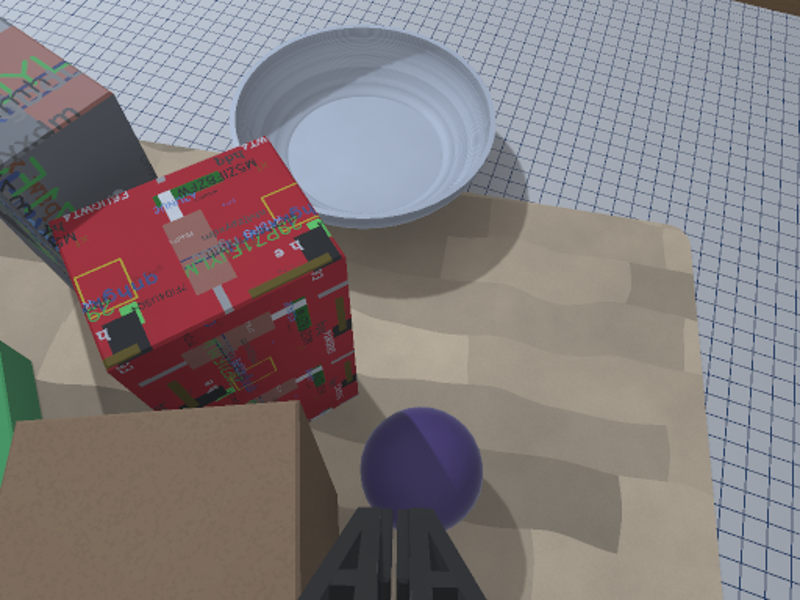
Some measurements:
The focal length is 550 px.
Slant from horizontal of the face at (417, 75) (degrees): 47
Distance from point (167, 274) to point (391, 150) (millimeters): 204
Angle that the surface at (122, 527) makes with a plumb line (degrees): 90
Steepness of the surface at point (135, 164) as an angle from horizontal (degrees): 90
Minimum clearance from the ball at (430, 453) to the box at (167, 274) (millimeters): 23
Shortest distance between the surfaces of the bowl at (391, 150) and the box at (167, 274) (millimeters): 35
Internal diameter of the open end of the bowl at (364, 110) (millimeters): 137
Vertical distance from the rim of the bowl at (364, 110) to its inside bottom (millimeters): 31
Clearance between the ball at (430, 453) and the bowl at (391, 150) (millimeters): 93
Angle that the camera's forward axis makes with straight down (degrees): 28
